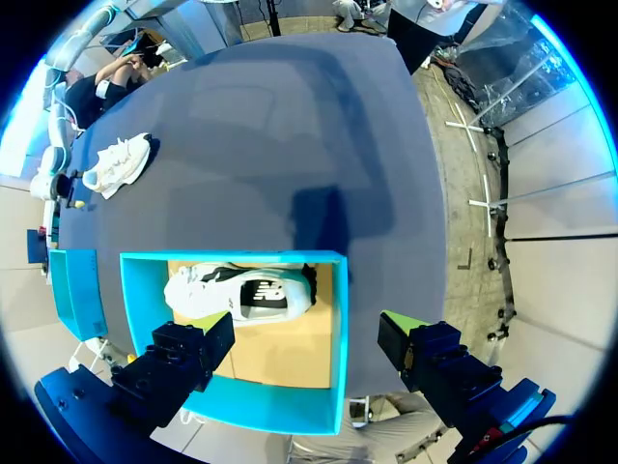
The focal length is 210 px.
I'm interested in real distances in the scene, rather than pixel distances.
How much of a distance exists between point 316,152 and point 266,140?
104mm

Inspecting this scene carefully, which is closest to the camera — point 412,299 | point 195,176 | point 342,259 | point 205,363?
point 205,363

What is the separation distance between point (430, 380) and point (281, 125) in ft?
1.455

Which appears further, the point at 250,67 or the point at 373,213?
the point at 250,67

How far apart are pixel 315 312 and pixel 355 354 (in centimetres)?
12.6

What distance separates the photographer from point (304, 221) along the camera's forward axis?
1.202 ft

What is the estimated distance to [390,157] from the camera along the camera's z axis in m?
0.361

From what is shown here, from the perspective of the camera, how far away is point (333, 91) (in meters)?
0.374

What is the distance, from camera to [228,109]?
0.388 m

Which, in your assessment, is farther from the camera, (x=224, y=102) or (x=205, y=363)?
(x=224, y=102)

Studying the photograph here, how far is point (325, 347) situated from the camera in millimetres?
349

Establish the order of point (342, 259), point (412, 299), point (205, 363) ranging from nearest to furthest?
point (205, 363) < point (342, 259) < point (412, 299)

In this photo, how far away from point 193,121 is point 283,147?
263mm

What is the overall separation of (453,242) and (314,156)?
120.1cm

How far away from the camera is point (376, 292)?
35.4cm

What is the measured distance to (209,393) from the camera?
29.0 cm

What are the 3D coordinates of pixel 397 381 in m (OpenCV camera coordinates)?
(0.201, 0.324, 0.339)

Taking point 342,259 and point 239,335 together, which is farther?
point 239,335

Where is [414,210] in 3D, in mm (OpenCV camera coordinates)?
(207, -51, 355)

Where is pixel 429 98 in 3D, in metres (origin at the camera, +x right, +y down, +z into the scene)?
(0.964, -1.093, 1.123)

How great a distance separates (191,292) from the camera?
0.292 m

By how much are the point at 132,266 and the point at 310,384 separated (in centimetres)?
42.0

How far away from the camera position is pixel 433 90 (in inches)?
44.15
